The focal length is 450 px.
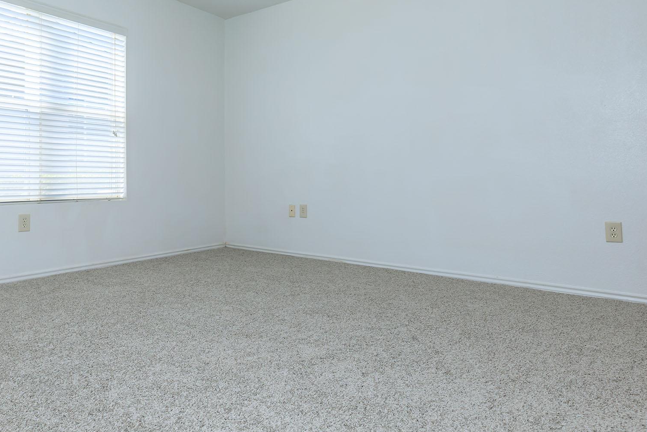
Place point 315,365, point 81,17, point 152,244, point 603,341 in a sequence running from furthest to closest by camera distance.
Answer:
1. point 152,244
2. point 81,17
3. point 603,341
4. point 315,365

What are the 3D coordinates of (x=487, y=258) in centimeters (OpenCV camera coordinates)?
(104, 26, 317)

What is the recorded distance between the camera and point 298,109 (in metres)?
3.88

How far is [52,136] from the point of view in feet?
9.52

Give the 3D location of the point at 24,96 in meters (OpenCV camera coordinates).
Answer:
(-1.99, -0.79, 2.71)

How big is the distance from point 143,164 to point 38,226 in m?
0.96

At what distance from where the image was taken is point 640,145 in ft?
8.92

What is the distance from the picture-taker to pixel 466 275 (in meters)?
3.23

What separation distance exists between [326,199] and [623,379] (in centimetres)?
239

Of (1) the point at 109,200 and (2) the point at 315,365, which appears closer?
(2) the point at 315,365

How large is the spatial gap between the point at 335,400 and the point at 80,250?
8.09 feet

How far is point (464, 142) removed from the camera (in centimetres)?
319

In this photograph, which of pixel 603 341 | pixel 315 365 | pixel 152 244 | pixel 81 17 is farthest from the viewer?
pixel 152 244

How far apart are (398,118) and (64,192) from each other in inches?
98.0

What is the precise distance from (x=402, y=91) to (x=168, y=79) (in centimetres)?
195

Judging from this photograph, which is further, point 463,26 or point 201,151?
point 201,151

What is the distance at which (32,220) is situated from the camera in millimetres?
2775

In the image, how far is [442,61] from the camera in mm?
3215

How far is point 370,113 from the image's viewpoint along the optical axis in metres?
3.53

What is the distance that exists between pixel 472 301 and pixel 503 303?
15 centimetres

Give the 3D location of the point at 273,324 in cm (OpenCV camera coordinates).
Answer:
(-24, 49, 211)

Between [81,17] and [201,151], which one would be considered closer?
[81,17]

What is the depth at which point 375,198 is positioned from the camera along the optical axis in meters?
3.55
